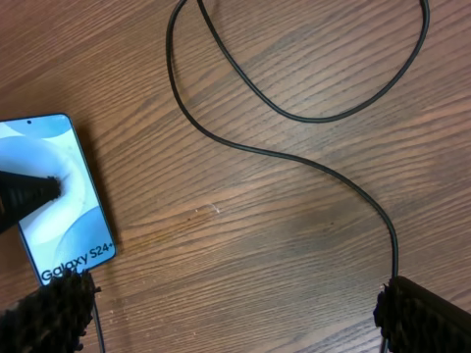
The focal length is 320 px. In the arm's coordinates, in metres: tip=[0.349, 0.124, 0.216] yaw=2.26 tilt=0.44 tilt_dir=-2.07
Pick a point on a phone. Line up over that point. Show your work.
Phone: at (32, 143)
Where the gripper would land: (282, 206)
Error right in the image ≈ -0.222 m
Error up in the image ≈ 0.059 m
Image right, in the arm's axes = (cos(yaw), sin(yaw)) = (cos(2.26), sin(2.26)) = (-0.636, 0.772)
Image up, in the arm's axes = (-sin(yaw), cos(yaw)) = (-0.772, -0.636)
Move = error right × image right + error up × image up = -0.222 × (-0.636, 0.772) + 0.059 × (-0.772, -0.636) = (0.096, -0.209) m
New position = tip + move = (0.349, 0.124) + (0.096, -0.209) = (0.445, -0.085) m
Distance to move = √(0.096² + (-0.209)²) = 0.230 m
Lined up to begin with (within 0.02 m)? 0.230 ≥ 0.02, so no
